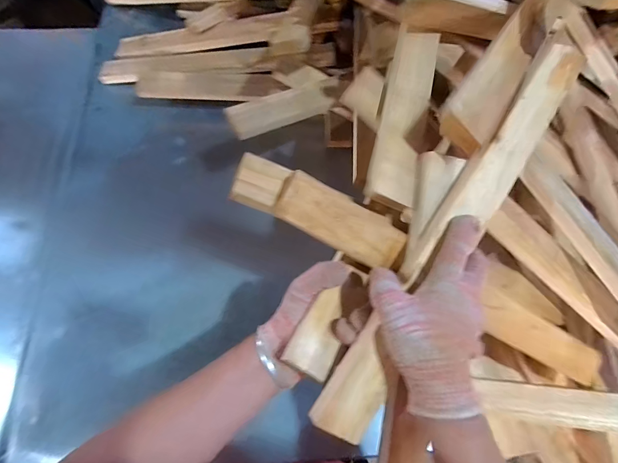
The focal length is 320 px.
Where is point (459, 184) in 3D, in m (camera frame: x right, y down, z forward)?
(0.158, -0.049, 0.334)

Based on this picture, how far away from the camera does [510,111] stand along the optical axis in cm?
34.1

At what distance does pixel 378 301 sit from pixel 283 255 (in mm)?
327

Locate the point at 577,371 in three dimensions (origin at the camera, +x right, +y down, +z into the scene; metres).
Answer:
(0.376, 0.196, 0.445)

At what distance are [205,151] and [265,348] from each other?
1.505 ft

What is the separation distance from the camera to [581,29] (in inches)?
20.18

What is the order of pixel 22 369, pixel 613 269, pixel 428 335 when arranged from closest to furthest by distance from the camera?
pixel 428 335
pixel 613 269
pixel 22 369

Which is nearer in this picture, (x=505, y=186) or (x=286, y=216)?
(x=286, y=216)

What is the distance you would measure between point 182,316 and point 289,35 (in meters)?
0.483

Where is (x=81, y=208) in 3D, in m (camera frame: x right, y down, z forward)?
(-0.450, -0.044, 0.630)

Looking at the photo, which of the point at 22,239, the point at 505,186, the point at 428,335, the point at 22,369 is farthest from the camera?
the point at 22,239

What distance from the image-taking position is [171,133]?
663 millimetres

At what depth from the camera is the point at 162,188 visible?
646 millimetres

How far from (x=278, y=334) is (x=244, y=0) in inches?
26.81

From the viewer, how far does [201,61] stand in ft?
2.159

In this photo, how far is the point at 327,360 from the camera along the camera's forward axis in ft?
1.041

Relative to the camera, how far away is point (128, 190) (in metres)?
0.646

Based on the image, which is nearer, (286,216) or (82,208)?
(286,216)

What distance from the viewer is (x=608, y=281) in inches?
16.40

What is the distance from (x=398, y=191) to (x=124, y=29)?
803 millimetres

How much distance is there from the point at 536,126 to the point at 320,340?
0.334m

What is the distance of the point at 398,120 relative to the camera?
14.10 inches

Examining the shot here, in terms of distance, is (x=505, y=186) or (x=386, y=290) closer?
(x=386, y=290)
